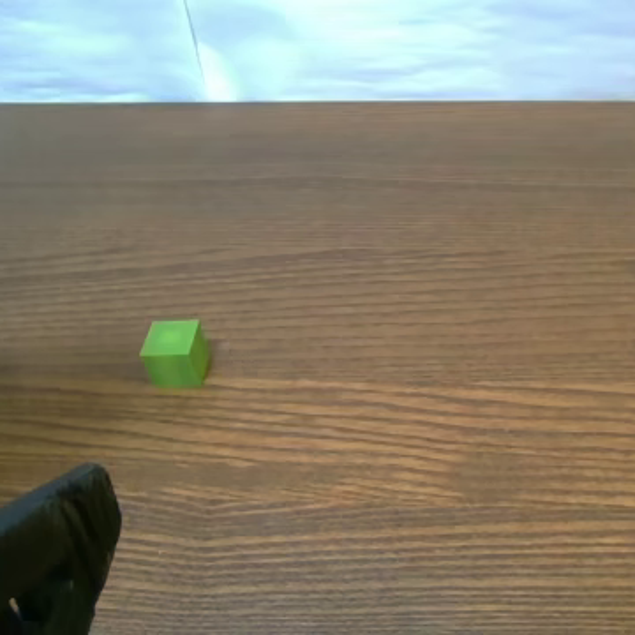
Question: What's the minimum gripper opening that fits around the small green plastic cube in cm?
Answer: I'd put it at 3.5 cm.

